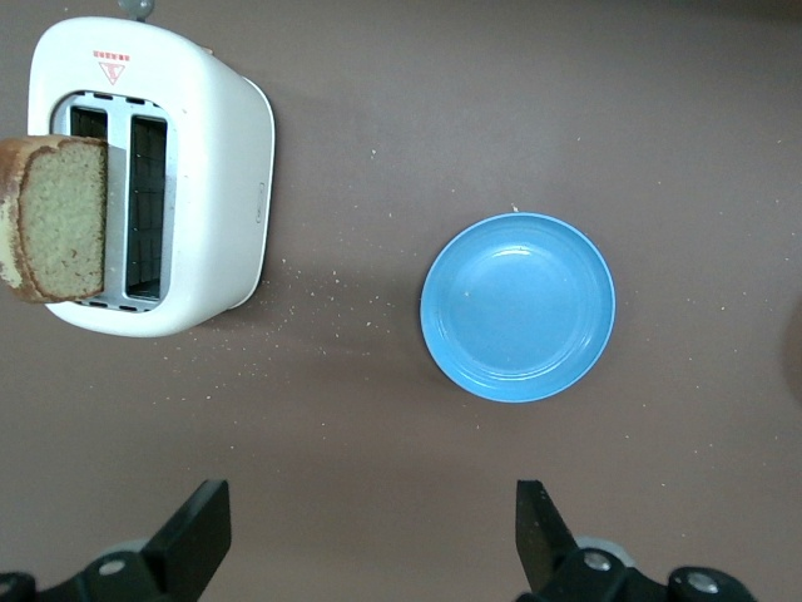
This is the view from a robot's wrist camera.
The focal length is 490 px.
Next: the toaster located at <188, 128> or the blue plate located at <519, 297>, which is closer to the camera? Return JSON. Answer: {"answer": "toaster"}
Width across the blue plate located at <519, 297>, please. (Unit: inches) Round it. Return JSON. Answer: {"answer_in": 8}
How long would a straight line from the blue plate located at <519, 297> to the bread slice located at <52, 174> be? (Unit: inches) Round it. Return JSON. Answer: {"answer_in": 16}
